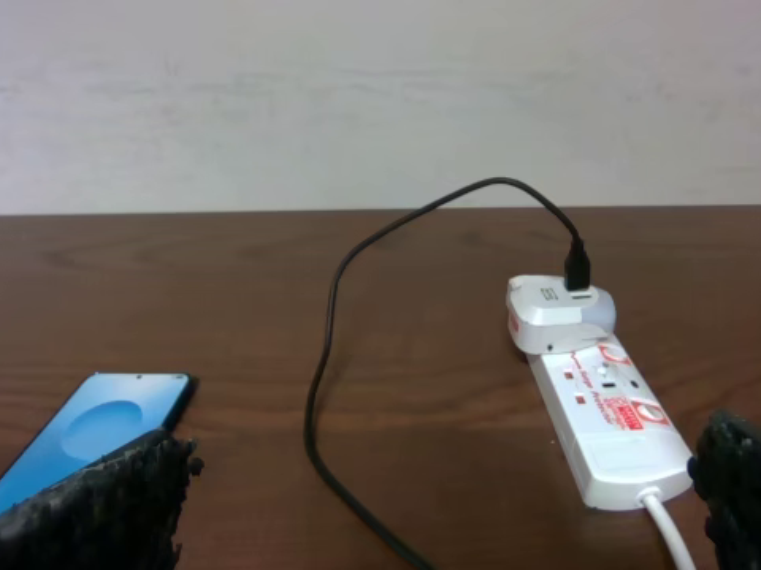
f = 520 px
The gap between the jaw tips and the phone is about 30.9 centimetres.
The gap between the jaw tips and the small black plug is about 27.4 centimetres.
